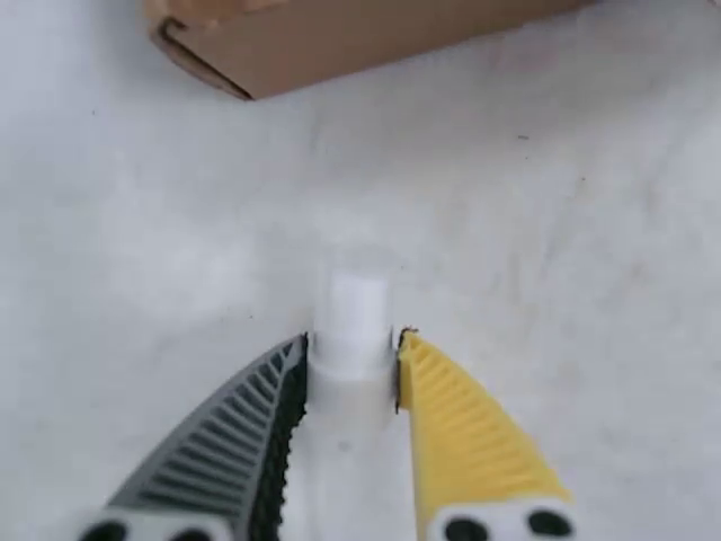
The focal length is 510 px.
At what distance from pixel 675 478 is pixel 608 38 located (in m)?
0.141

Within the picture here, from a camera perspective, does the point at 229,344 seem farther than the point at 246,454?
Yes

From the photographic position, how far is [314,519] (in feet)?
0.552

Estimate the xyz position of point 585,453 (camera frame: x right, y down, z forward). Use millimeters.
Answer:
(70, 57, 161)

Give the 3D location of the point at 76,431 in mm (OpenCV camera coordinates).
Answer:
(-102, 57, 181)

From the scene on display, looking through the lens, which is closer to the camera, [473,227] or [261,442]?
[261,442]

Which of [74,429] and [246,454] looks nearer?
[246,454]

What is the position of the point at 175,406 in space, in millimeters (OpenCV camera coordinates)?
(-65, 47, 176)

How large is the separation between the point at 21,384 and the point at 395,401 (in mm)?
144

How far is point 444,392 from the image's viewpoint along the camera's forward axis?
112 mm

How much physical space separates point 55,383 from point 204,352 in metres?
0.058

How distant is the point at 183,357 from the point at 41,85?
117 millimetres

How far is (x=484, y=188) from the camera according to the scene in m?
0.171

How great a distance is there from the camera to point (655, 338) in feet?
0.524

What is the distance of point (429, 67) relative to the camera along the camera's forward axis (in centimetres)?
17.4

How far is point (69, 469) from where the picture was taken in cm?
18.2

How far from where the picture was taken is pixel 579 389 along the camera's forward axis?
161 mm

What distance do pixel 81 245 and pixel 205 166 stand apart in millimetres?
54

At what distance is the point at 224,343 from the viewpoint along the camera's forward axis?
174 millimetres

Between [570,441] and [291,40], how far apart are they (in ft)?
0.479

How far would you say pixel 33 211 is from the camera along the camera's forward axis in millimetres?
191
